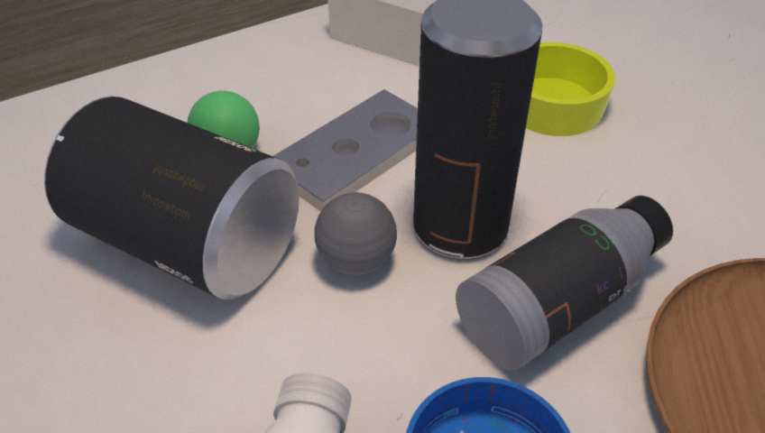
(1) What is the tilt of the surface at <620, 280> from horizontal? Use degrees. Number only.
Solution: 69
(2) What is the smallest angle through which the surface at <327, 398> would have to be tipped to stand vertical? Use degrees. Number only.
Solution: 60
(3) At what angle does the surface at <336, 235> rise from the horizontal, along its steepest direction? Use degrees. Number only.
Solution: 51
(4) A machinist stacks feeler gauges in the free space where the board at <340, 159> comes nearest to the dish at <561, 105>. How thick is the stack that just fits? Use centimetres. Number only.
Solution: 4.8
